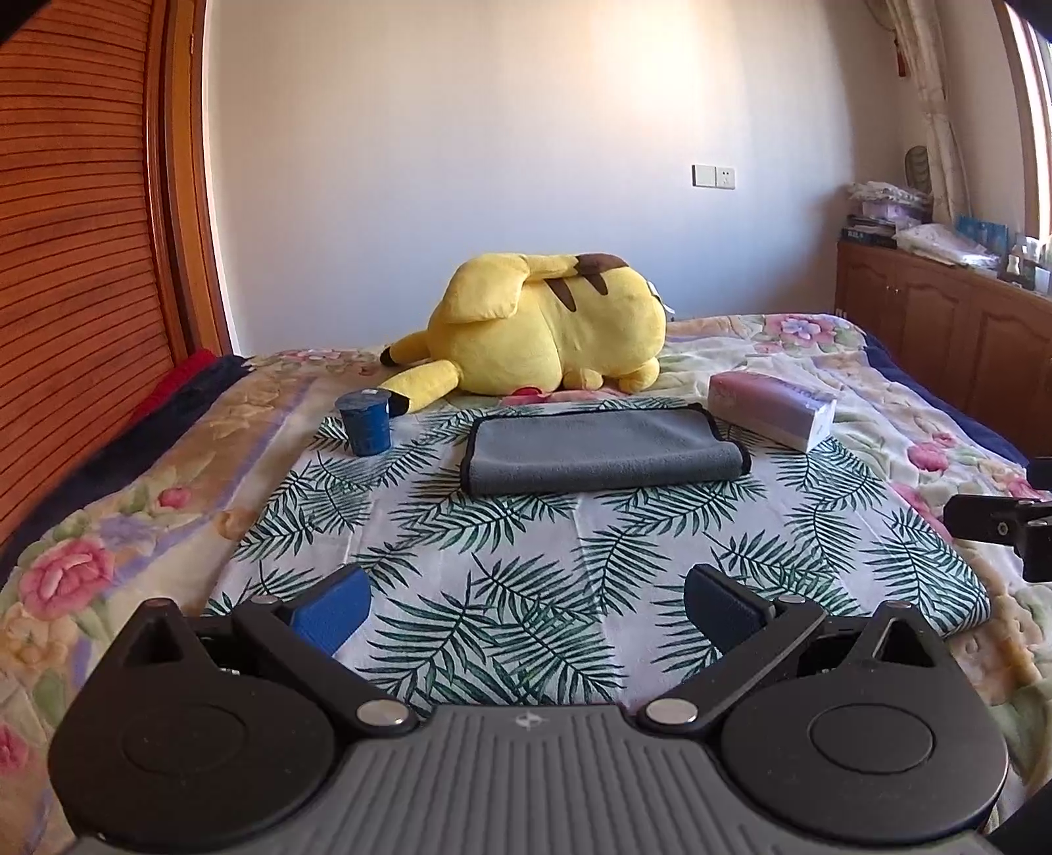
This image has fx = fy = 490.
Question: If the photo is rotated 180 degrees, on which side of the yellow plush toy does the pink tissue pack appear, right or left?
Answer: left

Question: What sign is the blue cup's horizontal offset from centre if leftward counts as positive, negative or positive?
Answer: positive

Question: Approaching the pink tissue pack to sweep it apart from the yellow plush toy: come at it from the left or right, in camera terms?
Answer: left

